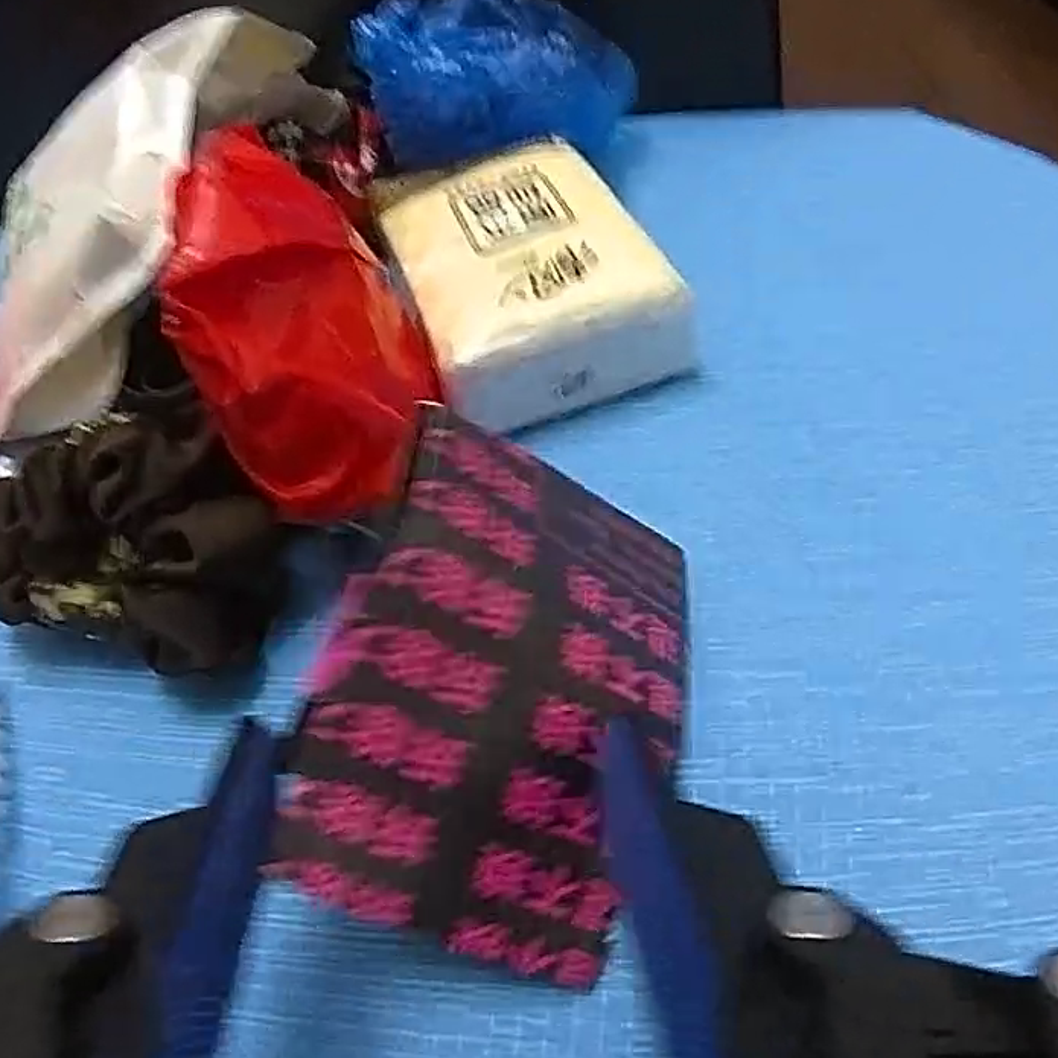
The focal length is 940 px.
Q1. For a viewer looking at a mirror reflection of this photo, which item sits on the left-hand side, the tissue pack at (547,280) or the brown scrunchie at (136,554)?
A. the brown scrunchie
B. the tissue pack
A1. B

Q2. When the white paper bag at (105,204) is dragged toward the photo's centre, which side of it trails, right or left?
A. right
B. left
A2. B

